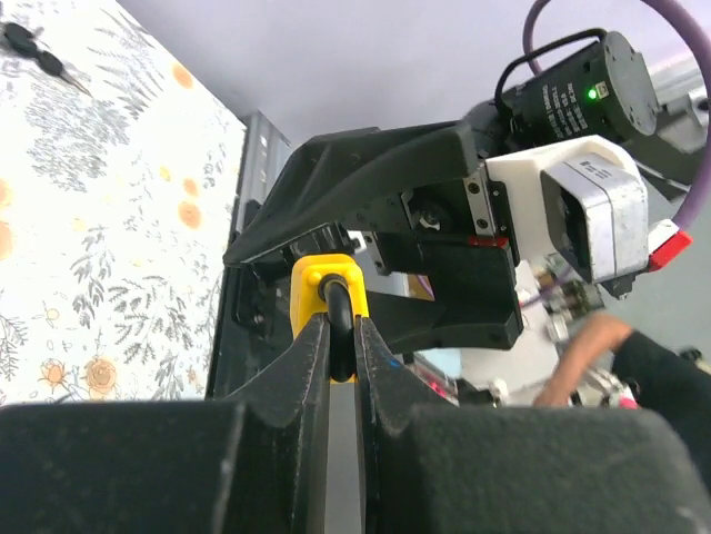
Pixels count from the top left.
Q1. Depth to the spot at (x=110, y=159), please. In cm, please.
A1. 45.0

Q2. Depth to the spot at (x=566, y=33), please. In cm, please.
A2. 61.5

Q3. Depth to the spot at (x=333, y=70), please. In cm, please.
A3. 67.4

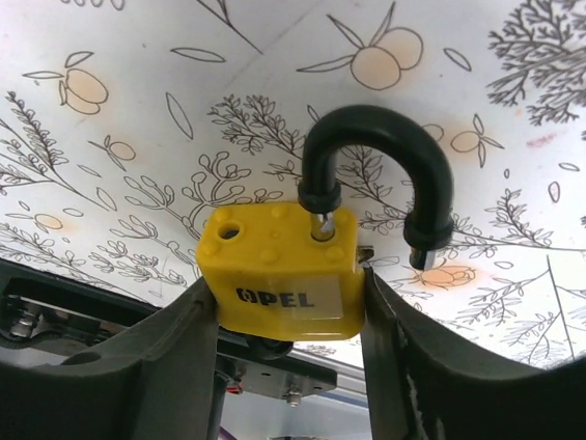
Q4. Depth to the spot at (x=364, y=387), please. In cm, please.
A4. 9.7

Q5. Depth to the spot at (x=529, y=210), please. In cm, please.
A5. 11.5

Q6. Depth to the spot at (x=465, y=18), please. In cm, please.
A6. 7.4

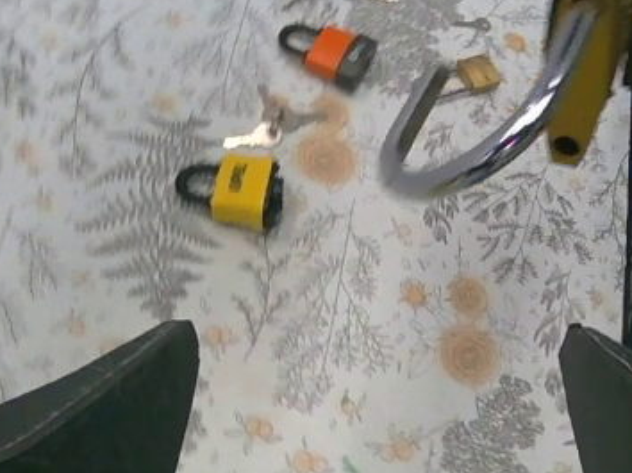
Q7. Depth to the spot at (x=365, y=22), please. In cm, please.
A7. 57.6

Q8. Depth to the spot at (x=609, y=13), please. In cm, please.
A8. 17.3

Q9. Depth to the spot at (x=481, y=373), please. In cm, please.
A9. 44.5

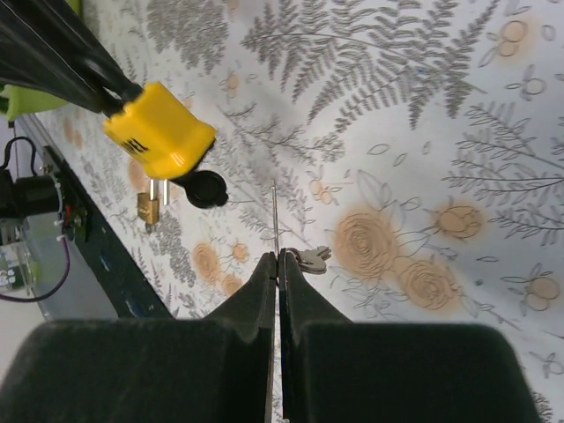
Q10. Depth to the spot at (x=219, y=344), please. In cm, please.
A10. 3.5

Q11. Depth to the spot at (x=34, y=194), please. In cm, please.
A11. 52.4

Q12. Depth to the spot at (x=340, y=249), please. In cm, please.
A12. 21.9

